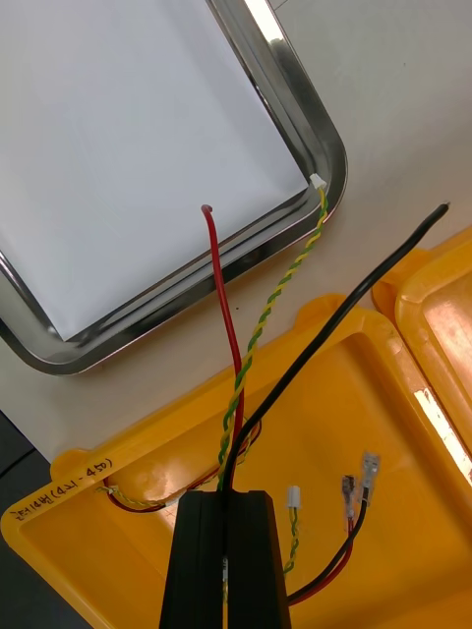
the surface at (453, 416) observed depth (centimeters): 23.3
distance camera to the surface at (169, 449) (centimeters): 32.5
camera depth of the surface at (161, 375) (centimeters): 30.9
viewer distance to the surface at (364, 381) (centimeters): 29.8
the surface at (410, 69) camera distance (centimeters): 23.8
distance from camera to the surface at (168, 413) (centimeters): 24.2
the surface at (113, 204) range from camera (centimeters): 26.7
